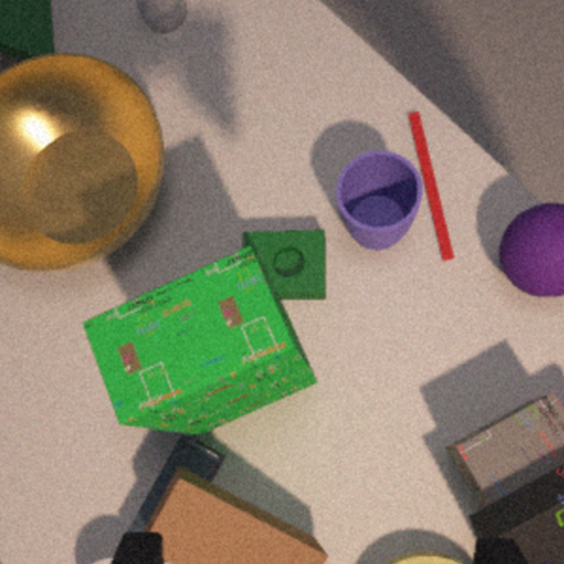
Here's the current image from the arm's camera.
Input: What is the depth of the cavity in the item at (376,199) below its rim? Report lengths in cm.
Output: 6.0
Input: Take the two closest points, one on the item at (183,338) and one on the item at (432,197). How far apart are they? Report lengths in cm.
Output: 12.6
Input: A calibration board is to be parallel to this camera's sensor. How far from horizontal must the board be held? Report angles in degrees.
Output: 17
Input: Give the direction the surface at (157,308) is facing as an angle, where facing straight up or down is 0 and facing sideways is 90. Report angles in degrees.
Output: 0
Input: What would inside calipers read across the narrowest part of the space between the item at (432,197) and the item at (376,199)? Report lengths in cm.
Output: 1.8
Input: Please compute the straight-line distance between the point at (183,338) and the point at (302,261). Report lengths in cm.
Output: 18.9
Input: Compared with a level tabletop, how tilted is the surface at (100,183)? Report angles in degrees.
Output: 0
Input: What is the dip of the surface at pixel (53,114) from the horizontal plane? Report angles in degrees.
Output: 44
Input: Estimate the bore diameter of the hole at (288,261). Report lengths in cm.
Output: 2.5
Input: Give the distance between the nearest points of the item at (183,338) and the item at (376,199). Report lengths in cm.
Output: 7.2
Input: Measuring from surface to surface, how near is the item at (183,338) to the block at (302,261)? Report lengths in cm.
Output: 1.1
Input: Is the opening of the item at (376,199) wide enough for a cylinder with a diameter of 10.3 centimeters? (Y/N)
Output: N
